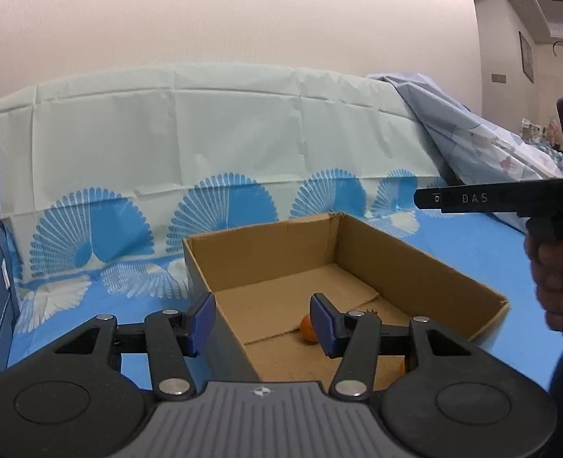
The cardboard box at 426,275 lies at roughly 38 centimeters from the camera.
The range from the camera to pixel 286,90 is 70 centimeters.
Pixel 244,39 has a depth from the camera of 74 centimeters.
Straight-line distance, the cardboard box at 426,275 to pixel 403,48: 117 centimeters.
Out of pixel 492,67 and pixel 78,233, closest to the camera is pixel 78,233.
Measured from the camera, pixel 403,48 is 109 centimeters away.
